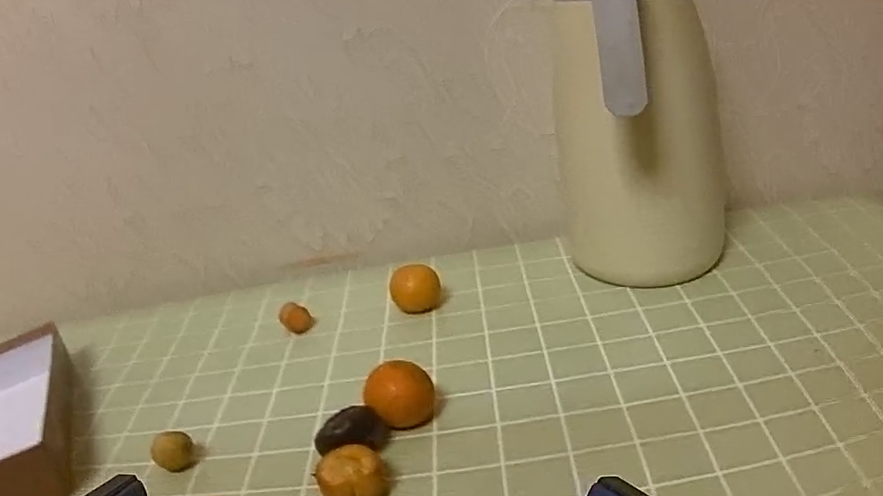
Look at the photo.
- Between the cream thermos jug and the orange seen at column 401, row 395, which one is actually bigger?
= cream thermos jug
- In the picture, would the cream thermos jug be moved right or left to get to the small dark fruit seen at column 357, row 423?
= left
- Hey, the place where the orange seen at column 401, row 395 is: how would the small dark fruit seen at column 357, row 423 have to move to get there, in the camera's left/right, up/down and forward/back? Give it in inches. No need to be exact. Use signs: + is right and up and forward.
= 1, 1, 0
